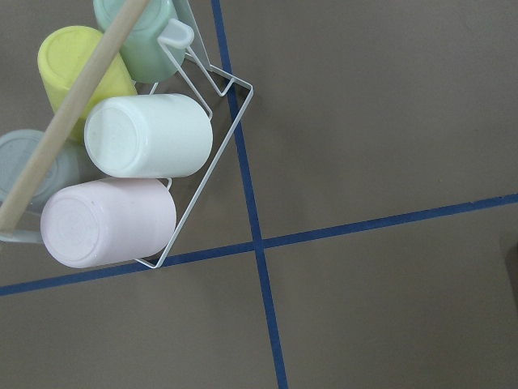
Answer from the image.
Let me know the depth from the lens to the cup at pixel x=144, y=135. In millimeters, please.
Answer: About 264 mm
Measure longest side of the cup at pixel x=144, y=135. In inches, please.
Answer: About 4.0 in
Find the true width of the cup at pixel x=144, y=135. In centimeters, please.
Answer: About 6.2 cm
